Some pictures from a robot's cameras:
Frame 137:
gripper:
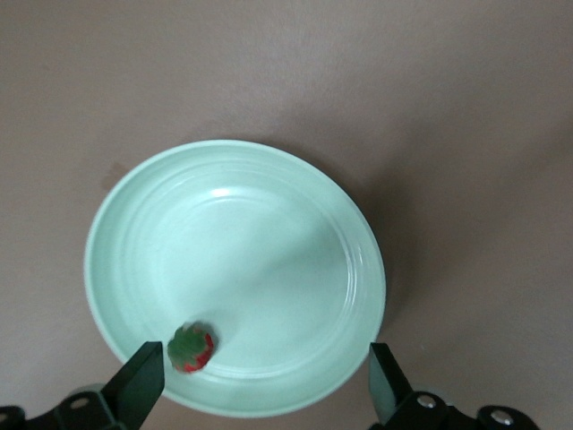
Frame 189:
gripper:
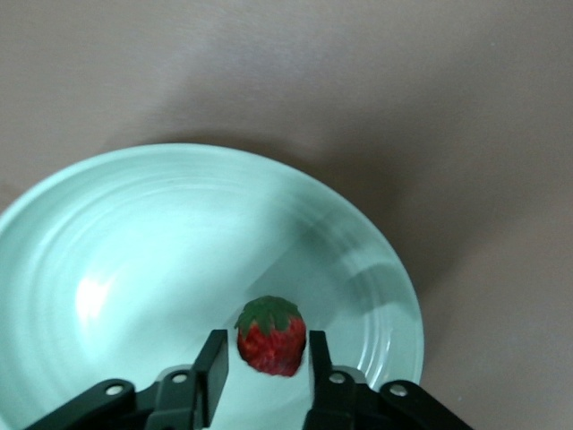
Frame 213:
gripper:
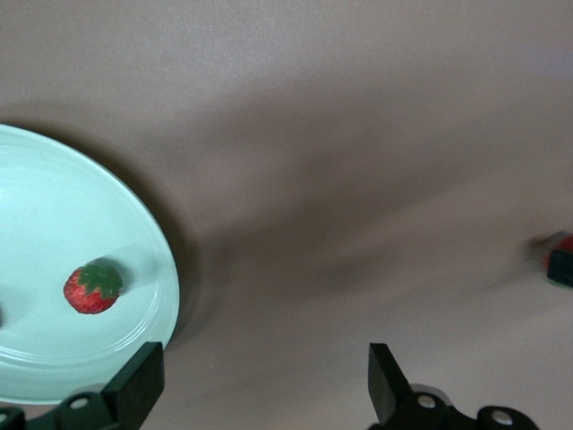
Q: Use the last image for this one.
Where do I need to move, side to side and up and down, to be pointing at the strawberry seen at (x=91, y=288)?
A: Correction is 114 millimeters to the left and 14 millimeters up.
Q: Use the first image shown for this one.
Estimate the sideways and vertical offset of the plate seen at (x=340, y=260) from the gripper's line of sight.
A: Needs 45 millimeters to the right and 28 millimeters up to point at the plate seen at (x=340, y=260).
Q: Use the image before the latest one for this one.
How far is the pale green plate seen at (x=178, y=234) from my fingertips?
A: About 69 millimeters.
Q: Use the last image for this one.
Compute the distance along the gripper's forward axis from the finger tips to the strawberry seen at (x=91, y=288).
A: Roughly 53 millimeters ahead of the tips.
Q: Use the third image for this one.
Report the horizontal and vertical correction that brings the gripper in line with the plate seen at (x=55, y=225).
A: Move the gripper 142 millimeters to the left and 53 millimeters up.
